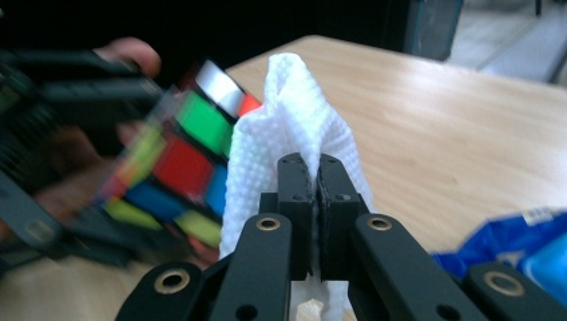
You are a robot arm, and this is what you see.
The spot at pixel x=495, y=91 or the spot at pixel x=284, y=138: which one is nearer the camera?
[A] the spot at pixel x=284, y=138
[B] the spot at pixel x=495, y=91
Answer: A
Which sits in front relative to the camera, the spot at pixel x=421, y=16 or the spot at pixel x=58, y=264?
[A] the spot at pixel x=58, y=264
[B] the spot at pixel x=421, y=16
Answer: A
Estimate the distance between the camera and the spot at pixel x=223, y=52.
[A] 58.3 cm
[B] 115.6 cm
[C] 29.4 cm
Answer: B
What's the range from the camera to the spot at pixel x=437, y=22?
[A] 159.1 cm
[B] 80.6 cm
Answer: A
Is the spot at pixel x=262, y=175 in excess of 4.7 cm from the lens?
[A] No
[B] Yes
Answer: B
